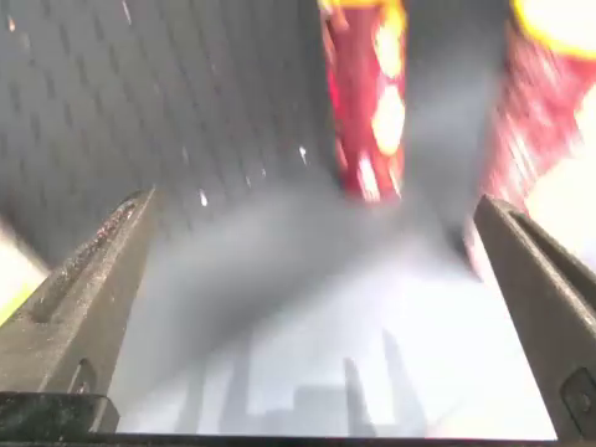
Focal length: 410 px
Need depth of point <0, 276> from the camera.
0.300 m
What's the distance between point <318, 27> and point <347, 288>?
0.250 m
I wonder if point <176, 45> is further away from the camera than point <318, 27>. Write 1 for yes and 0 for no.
0
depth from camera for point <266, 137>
0.429 m
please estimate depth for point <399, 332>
0.308 m
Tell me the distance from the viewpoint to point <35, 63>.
0.282 m
